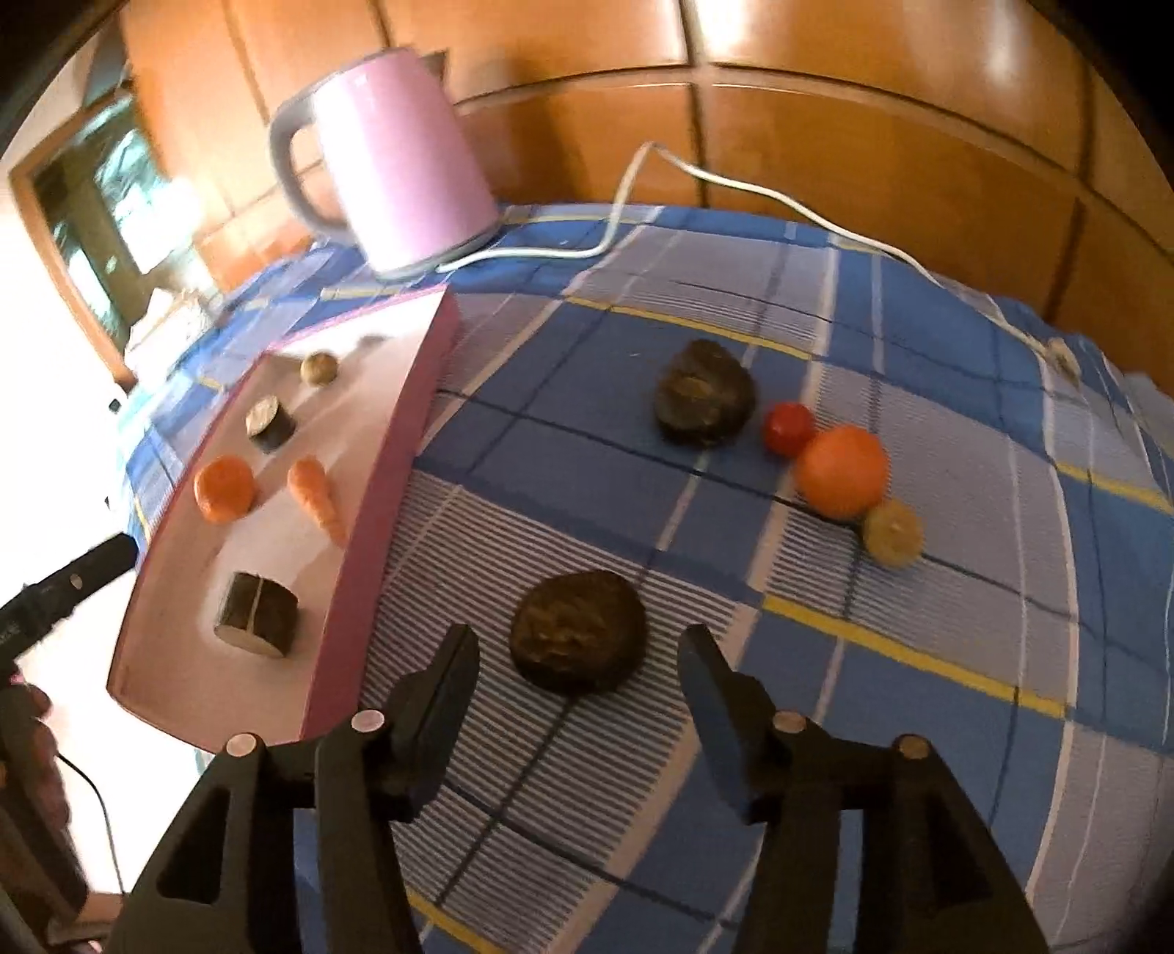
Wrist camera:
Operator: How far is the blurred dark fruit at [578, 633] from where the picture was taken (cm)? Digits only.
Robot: 13
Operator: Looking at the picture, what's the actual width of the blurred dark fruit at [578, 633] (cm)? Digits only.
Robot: 4
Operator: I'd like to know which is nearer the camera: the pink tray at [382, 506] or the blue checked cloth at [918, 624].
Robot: blue checked cloth
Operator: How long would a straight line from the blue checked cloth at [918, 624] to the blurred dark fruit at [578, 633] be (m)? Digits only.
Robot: 0.13
